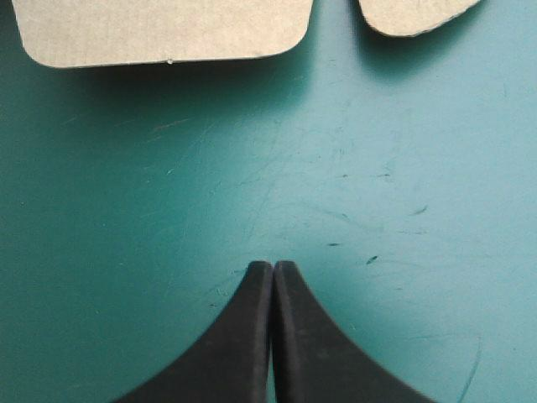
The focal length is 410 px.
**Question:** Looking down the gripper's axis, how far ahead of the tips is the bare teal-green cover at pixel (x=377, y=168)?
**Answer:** 89mm

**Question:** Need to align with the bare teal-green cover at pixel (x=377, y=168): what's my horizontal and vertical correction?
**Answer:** 52mm to the right, then 8mm up

